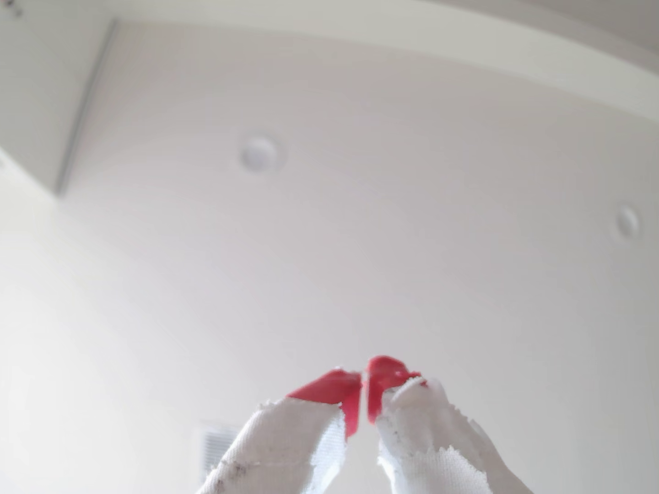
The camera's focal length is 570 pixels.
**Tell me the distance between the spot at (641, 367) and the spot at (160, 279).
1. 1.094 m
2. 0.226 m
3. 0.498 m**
1

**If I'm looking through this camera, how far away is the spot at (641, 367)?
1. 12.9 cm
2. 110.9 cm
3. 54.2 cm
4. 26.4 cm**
2

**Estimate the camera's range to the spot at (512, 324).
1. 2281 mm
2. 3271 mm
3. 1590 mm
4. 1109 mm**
4

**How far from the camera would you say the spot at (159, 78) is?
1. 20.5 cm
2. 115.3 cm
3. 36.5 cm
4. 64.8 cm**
2

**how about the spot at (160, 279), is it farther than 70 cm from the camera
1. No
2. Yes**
2

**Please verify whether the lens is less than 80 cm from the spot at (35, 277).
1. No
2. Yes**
1

